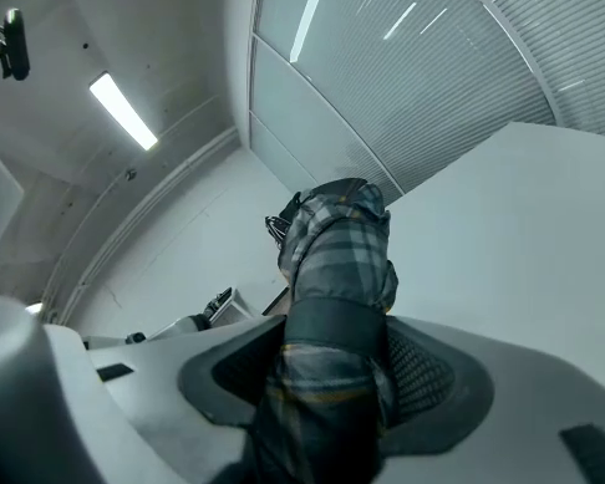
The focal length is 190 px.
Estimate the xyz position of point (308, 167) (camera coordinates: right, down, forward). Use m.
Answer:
(0.047, -0.838, 2.016)

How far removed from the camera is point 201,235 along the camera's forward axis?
2.91 meters

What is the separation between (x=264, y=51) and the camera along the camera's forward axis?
107.2 centimetres

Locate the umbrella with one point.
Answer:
[336, 259]

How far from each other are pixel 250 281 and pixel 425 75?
317.0 centimetres

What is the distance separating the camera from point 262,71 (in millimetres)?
1282

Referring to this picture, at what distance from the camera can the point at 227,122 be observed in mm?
2651

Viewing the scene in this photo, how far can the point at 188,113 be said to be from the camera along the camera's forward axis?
6.588 ft

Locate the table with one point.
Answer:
(584,220)

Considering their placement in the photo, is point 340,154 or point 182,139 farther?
point 182,139

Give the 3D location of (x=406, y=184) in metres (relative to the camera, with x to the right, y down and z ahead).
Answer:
(0.735, -0.401, 1.162)

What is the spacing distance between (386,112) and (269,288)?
2875 millimetres

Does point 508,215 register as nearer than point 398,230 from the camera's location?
Yes

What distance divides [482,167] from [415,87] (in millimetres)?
569

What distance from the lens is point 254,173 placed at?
2993 mm

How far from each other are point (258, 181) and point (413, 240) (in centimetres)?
292.4

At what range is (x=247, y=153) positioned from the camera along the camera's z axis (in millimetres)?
2974

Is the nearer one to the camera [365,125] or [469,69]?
[469,69]

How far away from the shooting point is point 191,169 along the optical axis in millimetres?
2553
